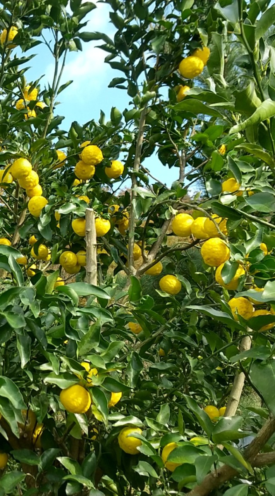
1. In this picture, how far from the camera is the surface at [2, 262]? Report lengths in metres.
1.321 metres.
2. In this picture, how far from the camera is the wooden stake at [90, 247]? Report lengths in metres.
1.745 metres.
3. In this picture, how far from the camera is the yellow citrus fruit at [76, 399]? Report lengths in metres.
1.351 metres.
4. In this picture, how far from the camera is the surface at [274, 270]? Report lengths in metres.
1.281 metres.
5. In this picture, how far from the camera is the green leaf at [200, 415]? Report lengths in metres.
1.357 metres.
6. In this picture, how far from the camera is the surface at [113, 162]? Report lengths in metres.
2.016 metres.
